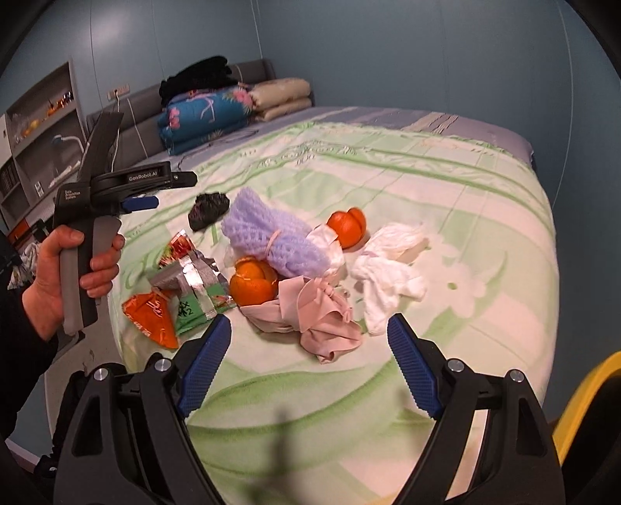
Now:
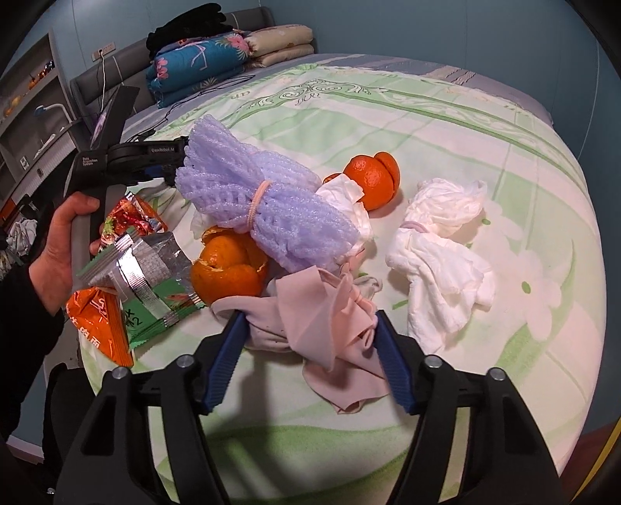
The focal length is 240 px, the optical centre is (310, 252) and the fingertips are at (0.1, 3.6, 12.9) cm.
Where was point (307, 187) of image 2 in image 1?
[303, 233]
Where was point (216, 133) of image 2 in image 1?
[252, 197]
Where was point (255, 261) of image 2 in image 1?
[269, 277]
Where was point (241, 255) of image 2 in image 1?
[260, 273]
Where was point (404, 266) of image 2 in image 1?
[359, 275]
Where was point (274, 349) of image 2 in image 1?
[281, 331]
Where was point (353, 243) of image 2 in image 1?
[328, 266]
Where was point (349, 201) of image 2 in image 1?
[326, 242]
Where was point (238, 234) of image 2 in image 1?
[258, 260]
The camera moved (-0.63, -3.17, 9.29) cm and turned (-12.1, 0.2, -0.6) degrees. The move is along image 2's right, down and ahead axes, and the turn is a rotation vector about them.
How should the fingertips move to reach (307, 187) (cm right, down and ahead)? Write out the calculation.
Match in image 1: (303, 233)
Lens distortion: small
Without the rotation = (303, 233) rotated by (12.1, -0.2, 0.6) degrees = (302, 180)
Parallax in y = 180 − 187 = -7 px, too small to triangulate
Depth by eye ≈ 16.5 cm
Right of the camera = (x − centre x) × depth ÷ focal length = (307 − 310) × 16.5 ÷ 240 = -0.2 cm
Down from the camera = (y − centre y) × depth ÷ focal length = (187 − 252) × 16.5 ÷ 240 = -4.5 cm
Offset = (right, down, depth) − fingertips = (-0.2, -4.5, 16.5) − (0.1, 3.6, 12.9) = (-0.3, -8.1, 3.6) cm
Between the fingers? no
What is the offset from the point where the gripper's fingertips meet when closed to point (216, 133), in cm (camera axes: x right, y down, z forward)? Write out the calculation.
Match in image 1: (252, 197)
Lens distortion: too large to triangulate
Depth by eye ≈ 12.9 cm
Right of the camera ≈ -5.9 cm
Down from the camera ≈ -7.5 cm
Offset = (right, down, depth) − fingertips = (-5.9, -7.5, 12.9) − (0.1, 3.6, 12.9) = (-6.0, -11.1, 0.0) cm
Between the fingers? no
